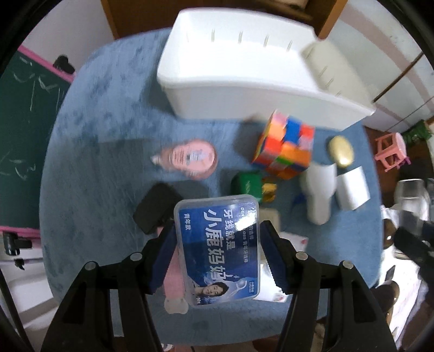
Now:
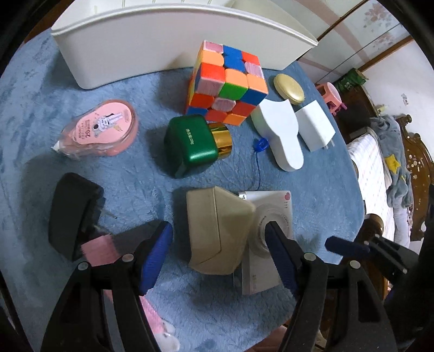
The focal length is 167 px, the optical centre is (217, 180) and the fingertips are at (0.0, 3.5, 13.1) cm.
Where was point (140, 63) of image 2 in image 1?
[226, 114]
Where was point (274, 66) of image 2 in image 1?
[333, 129]
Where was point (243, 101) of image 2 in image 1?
[291, 167]
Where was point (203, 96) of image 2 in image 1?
[264, 159]
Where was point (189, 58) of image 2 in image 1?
[263, 117]
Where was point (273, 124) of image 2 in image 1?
[312, 186]
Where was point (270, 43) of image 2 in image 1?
[329, 112]
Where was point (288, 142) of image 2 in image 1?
[319, 202]
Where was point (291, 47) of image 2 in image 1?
[349, 116]
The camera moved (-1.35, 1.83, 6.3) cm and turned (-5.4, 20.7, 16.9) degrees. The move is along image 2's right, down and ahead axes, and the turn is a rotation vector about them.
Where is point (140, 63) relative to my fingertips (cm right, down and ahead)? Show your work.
In image 1: (226, 114)
Lens distortion: too large to triangulate
Estimated depth: about 11.3 cm
Right of the camera: about -7.1 cm
Down from the camera: about -10.8 cm
From the fingertips = (right, down, depth) - fingertips = (-7.1, -10.8, 11.3) - (0.0, 3.5, 13.1) = (-7.1, -14.3, -1.8) cm
Between the fingers? no
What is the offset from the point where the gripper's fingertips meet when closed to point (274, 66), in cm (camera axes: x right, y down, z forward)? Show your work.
In image 1: (333, 129)
Lens distortion: too large to triangulate
Estimated depth: about 19.4 cm
Right of the camera: about 8.5 cm
Down from the camera: about -16.9 cm
From the fingertips = (right, down, depth) - fingertips = (8.5, -16.9, 19.4) - (0.0, 3.5, 13.1) = (8.5, -20.4, 6.3) cm
Between the fingers? no
